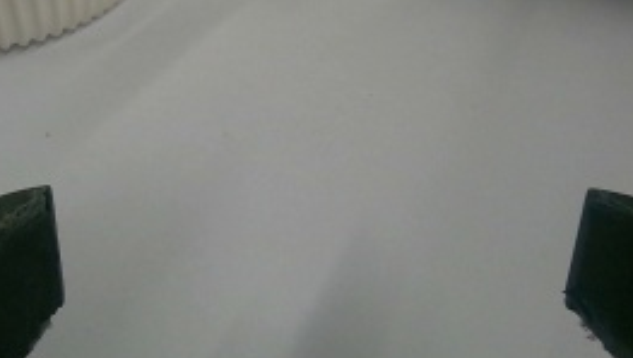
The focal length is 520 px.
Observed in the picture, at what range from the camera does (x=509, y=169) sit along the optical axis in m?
0.230

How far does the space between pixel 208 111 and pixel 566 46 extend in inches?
8.38

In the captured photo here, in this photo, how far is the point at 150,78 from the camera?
0.216 metres

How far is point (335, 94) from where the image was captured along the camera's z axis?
0.236 meters

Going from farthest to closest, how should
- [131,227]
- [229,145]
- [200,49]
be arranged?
[200,49] → [229,145] → [131,227]

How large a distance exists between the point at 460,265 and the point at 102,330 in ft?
0.401

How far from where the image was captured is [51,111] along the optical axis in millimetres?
192

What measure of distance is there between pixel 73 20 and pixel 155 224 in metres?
0.106

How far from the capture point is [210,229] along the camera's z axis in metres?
0.177

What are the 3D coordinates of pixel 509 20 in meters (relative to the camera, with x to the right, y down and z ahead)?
(0.110, -0.092, 0.312)

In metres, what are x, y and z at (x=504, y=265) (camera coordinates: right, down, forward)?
(0.067, 0.031, 0.196)

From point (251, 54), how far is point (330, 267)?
0.114 meters

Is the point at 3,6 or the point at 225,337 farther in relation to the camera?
the point at 3,6

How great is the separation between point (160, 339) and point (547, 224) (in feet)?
0.503

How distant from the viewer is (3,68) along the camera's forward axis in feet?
0.658

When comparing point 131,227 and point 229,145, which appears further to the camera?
point 229,145

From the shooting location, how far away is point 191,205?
181 mm

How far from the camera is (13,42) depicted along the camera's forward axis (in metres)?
0.201

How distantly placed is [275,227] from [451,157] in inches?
3.43

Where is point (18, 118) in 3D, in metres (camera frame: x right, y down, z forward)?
(-0.113, -0.023, 0.186)

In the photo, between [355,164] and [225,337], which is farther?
[355,164]

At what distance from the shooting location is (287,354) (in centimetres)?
15.6

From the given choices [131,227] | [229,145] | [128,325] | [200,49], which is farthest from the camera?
[200,49]
